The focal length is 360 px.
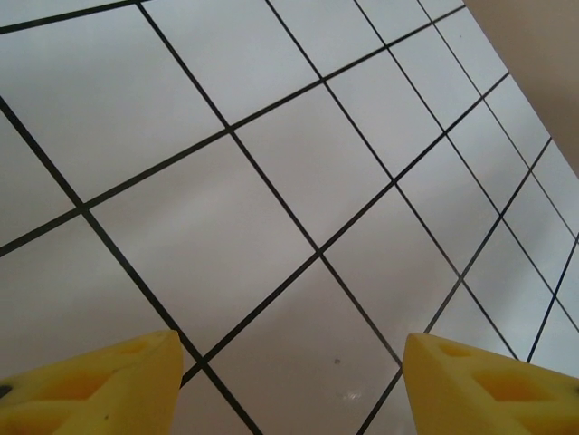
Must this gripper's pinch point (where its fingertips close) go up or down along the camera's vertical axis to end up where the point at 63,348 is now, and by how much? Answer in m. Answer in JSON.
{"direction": "down", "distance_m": 0.024}

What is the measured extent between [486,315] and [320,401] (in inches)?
7.00

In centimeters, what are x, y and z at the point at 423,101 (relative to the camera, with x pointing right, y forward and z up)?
(13.1, 34.4, 11.4)

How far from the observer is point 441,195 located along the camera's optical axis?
318 millimetres

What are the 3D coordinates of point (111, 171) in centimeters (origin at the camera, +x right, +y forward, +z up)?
(-9.5, 19.1, 2.6)

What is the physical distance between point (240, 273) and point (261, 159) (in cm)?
7.7

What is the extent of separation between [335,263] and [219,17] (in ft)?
0.629

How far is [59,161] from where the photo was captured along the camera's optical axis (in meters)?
0.180

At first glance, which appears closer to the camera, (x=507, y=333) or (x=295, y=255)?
(x=295, y=255)

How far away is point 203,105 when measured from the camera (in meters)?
0.228

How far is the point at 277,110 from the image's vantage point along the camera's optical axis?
25.6 centimetres

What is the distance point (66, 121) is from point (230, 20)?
0.138 m

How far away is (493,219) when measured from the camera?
34.6cm

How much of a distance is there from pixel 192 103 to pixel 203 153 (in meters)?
0.034

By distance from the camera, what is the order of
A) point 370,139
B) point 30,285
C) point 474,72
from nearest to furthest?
point 30,285 < point 370,139 < point 474,72

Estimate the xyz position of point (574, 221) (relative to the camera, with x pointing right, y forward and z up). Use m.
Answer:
(0.343, 0.424, -0.002)

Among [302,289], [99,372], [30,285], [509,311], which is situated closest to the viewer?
[99,372]

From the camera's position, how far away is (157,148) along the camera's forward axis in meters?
0.207

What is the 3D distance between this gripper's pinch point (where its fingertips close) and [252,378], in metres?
0.118

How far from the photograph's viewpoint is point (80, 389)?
71 mm

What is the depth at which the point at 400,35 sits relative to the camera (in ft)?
1.167

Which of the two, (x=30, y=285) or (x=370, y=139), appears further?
(x=370, y=139)

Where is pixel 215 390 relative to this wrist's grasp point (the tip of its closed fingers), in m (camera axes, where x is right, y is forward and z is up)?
(-0.039, 0.093, -0.055)

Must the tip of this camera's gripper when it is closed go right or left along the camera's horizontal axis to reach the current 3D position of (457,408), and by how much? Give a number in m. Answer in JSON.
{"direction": "right", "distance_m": 0.030}

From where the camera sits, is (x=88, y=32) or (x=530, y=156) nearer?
(x=88, y=32)

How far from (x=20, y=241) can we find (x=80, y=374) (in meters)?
0.126

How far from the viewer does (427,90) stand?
0.351 m
